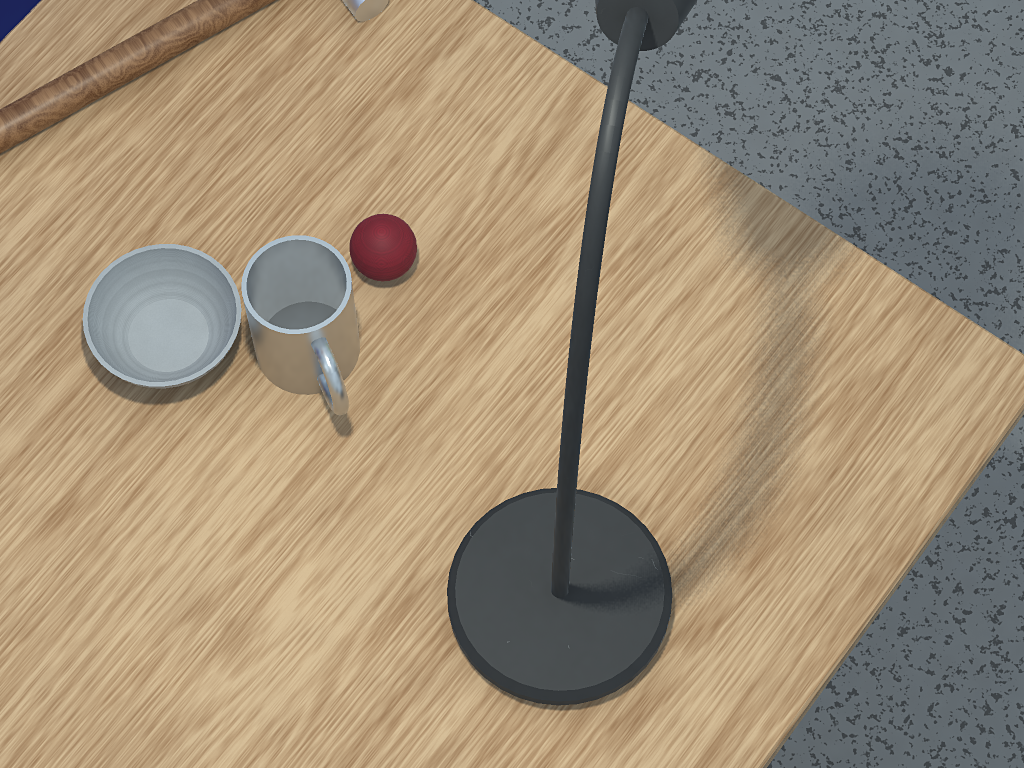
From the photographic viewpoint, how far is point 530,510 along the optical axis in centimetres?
146.9

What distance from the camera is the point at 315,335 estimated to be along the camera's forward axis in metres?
1.45

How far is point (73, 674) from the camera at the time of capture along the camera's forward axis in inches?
56.93

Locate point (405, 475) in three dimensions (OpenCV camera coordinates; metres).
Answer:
(-0.066, 0.056, 1.498)

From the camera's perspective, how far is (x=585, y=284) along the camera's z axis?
1153 mm

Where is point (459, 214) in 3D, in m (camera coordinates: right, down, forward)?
(-0.034, -0.110, 1.572)

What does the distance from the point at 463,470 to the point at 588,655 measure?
0.15 m

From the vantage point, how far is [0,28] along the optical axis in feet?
6.30

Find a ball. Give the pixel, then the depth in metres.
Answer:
(383, 247), 1.517 metres

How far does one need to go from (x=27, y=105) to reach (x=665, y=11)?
1.856ft

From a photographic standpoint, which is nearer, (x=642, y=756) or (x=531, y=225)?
(x=642, y=756)

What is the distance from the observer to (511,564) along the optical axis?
145.5 cm

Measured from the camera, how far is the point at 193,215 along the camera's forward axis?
1.57 metres

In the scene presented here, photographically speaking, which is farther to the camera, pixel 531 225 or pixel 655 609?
pixel 531 225

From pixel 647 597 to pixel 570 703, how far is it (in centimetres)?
7.8

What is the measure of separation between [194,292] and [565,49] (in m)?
0.90

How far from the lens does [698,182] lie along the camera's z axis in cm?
158.2
